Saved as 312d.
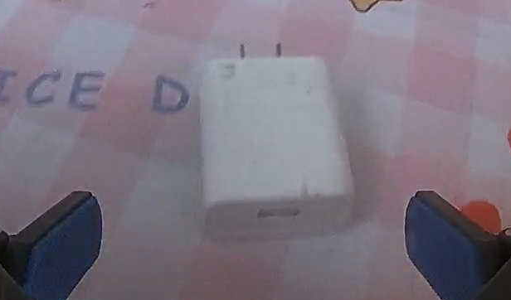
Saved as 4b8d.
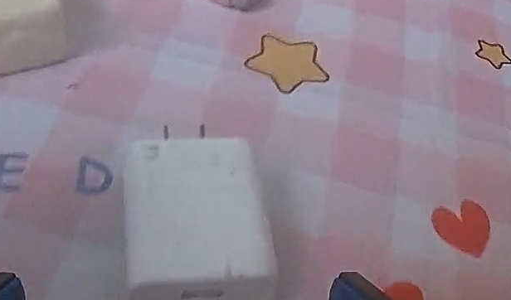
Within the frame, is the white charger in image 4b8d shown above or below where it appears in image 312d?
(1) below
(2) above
1
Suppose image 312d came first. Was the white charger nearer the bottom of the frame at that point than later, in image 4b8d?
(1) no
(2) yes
1
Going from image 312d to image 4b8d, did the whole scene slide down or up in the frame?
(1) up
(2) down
2
